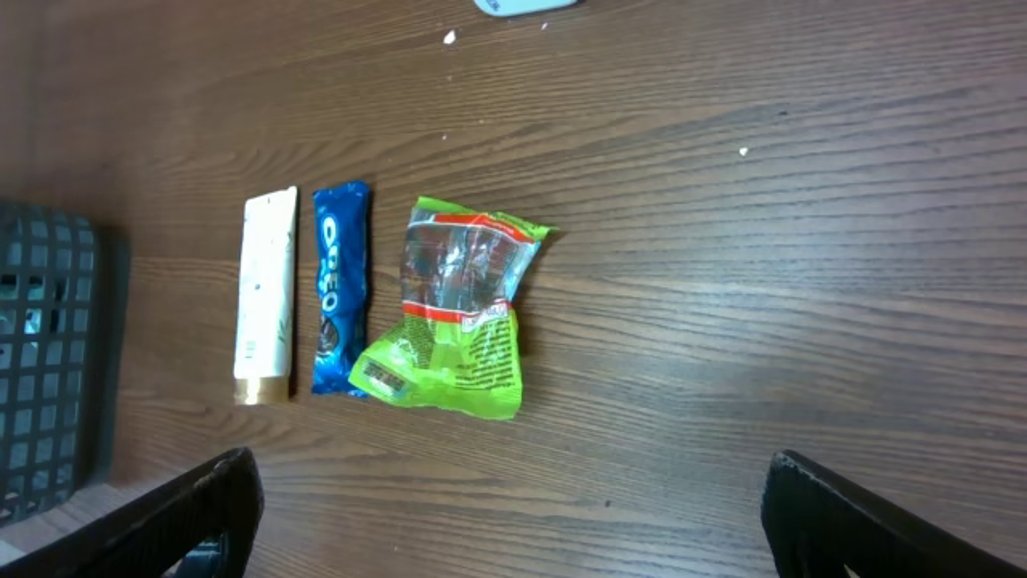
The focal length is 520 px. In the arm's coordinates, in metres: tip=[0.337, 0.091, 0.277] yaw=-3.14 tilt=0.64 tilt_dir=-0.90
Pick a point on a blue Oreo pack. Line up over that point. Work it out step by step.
Blue Oreo pack: at (340, 201)
Going straight down, the gripper lands at: (687, 360)
Offset right in the picture ≈ -0.294 m
Offset up in the picture ≈ 0.132 m
Picture right, in the arm's axes = (cos(yaw), sin(yaw)) = (cos(-3.14), sin(-3.14)) = (-1.000, -0.002)
Picture up, in the arm's axes = (-sin(yaw), cos(yaw)) = (0.002, -1.000)
Move = offset right × picture right + offset up × picture up = -0.294 × (-1.000, -0.002) + 0.132 × (0.002, -1.000) = (0.294, -0.131) m
New position = tip + move = (0.337, 0.091) + (0.294, -0.131) = (0.631, -0.040) m
Distance to move = √(0.294² + (-0.131)²) = 0.322 m
Lined up before the move (within 0.02 m)? 0.322 ≥ 0.02, so no
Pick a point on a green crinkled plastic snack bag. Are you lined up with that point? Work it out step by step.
Green crinkled plastic snack bag: at (443, 360)
Going straight down, the gripper lands at: (687, 360)
Offset right in the picture ≈ -0.169 m
Offset up in the picture ≈ -0.004 m
Picture right, in the arm's axes = (cos(yaw), sin(yaw)) = (cos(-3.14), sin(-3.14)) = (-1.000, -0.002)
Picture up, in the arm's axes = (-sin(yaw), cos(yaw)) = (0.002, -1.000)
Move = offset right × picture right + offset up × picture up = -0.169 × (-1.000, -0.002) + (-0.004) × (0.002, -1.000) = (0.169, 0.004) m
New position = tip + move = (0.337, 0.091) + (0.169, 0.004) = (0.506, 0.095) m
Distance to move = √(0.169² + 0.004²) = 0.169 m
Lined up (within 0.02 m)? 0.169 ≥ 0.02, so no
